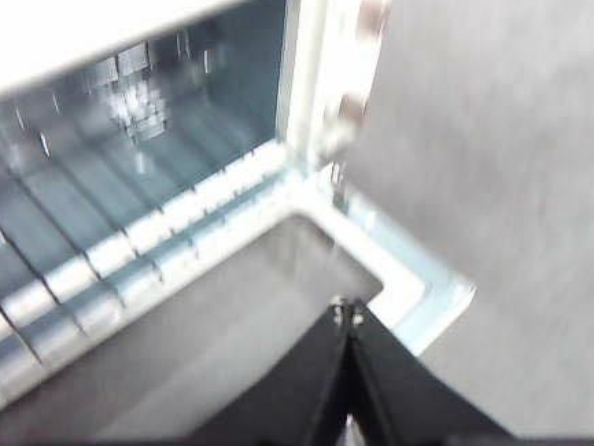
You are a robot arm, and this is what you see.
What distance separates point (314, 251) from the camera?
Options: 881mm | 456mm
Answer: 456mm
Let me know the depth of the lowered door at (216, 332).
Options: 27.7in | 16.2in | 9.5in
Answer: 16.2in
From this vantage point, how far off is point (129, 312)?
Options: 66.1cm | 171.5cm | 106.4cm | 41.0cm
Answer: 41.0cm
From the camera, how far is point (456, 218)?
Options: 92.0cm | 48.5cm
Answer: 48.5cm
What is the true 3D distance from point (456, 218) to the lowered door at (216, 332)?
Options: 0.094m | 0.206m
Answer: 0.206m
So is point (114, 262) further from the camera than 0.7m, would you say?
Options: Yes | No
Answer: No
